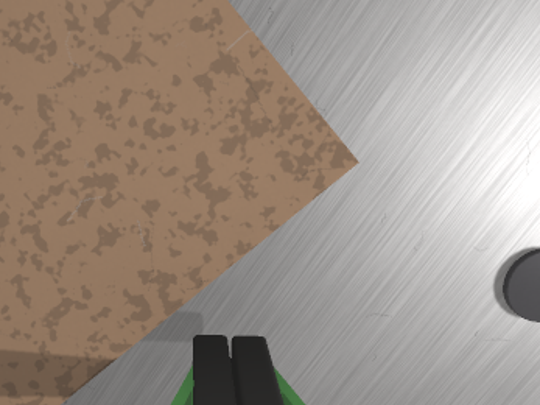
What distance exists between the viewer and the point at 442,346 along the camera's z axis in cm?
13.7

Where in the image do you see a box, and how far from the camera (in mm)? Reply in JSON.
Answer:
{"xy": [24, 179], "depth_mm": 86}

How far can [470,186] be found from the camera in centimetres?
12.7

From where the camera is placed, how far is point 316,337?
13.1cm

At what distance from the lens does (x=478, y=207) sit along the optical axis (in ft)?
0.42

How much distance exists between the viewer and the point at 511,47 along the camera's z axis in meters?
0.12

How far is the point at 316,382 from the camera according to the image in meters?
0.14

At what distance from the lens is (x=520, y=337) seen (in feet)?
0.46
